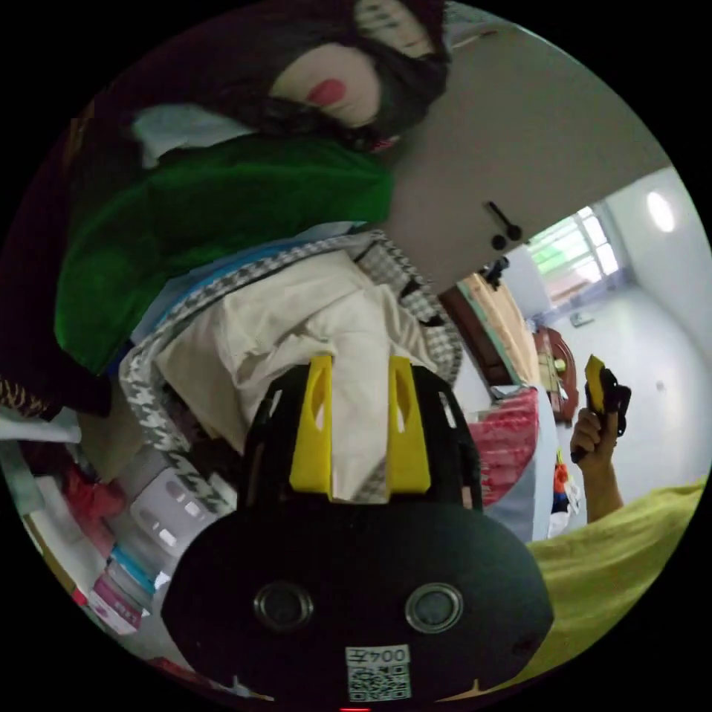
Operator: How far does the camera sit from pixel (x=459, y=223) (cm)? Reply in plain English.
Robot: In this image, the depth of pixel (x=459, y=223) is roughly 69.1 cm.
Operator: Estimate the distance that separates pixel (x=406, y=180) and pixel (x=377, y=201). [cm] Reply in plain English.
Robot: Pixel (x=377, y=201) lies at a distance from pixel (x=406, y=180) of about 45.6 cm.
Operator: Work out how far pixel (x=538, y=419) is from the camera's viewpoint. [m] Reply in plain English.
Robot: Along the camera's viewing axis, pixel (x=538, y=419) is 0.845 m out.
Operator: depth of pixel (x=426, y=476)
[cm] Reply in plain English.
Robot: From where the picture was taken, pixel (x=426, y=476) is about 6.1 cm away.
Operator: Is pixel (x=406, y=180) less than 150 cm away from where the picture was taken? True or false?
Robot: true
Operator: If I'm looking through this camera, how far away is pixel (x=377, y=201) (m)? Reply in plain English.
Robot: The distance from the camera to pixel (x=377, y=201) is 0.432 m.
